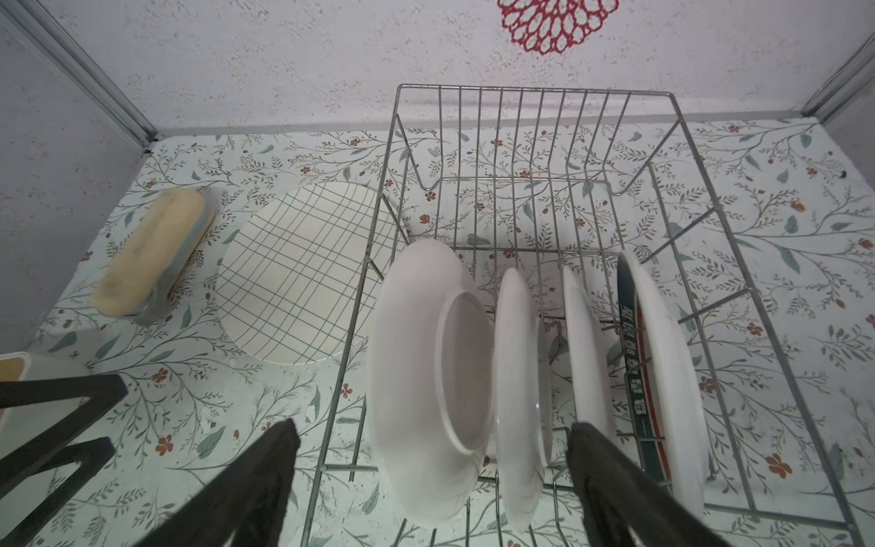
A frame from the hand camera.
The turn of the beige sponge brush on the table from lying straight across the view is 79 deg.
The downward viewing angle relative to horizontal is 62 deg.
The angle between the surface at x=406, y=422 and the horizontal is 43 deg.
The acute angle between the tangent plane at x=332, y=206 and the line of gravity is 86 deg.
